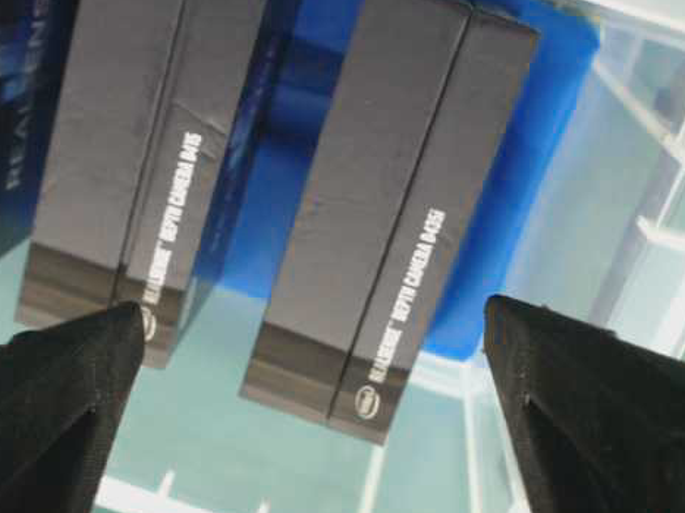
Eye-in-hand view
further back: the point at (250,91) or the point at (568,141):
point at (568,141)
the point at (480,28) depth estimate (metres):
0.281
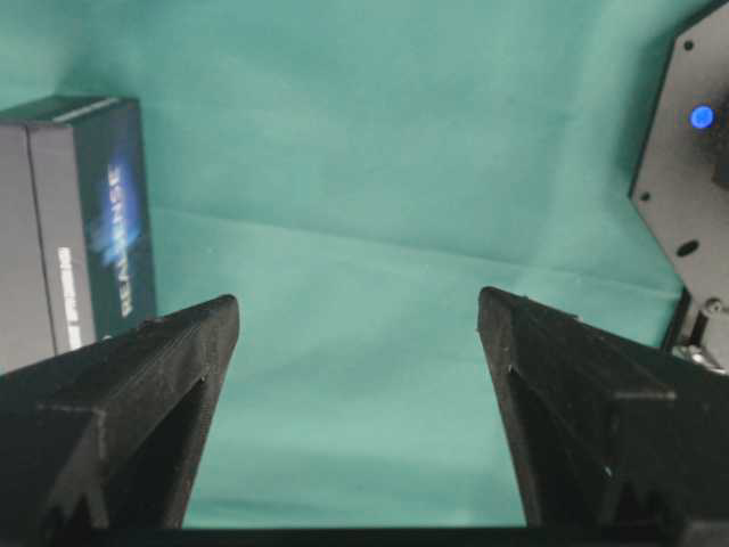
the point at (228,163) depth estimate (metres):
0.435
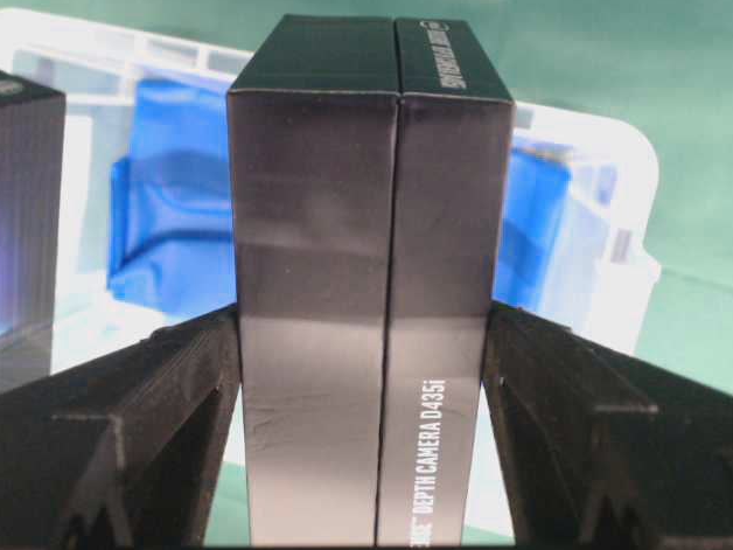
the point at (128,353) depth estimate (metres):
0.115
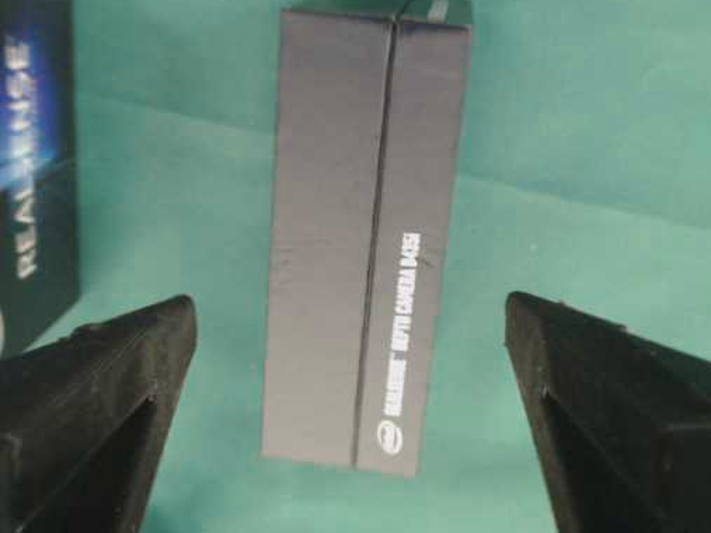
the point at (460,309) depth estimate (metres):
0.374
